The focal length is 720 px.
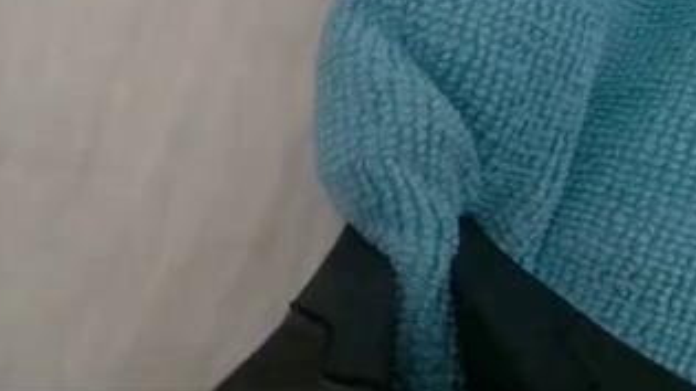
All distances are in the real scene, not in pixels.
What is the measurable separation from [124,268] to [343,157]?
42 millimetres

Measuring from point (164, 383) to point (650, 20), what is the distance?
99mm

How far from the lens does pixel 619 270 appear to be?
0.367 feet

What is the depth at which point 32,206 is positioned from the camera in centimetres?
11.9

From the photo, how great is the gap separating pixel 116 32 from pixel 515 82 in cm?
6.8

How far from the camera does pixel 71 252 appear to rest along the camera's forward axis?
11.7cm

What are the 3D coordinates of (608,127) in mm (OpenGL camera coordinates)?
(42, 11, -116)

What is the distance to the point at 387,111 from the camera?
0.098m

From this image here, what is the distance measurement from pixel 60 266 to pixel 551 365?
8.3cm

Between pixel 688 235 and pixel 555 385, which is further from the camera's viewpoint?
pixel 688 235

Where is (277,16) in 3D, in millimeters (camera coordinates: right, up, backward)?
(-12, 30, -118)

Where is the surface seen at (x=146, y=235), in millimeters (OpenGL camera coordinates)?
(-32, -6, -116)

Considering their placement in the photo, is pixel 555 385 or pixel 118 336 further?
pixel 118 336

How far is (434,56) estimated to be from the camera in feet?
0.331

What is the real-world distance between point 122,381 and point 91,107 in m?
0.044

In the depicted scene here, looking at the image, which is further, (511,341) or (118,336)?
(118,336)

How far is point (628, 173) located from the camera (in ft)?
0.371

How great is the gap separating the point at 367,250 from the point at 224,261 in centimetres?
3.1

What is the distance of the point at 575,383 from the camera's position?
0.205 ft

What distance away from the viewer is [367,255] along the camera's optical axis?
0.091m

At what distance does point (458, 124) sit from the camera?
10.1 cm
